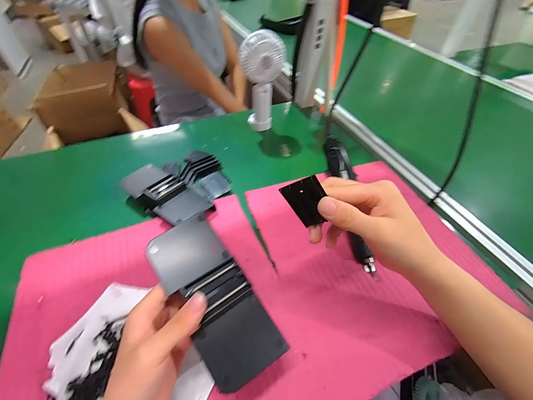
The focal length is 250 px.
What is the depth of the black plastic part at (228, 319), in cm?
24.3
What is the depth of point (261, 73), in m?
0.500
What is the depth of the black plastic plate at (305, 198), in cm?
22.4
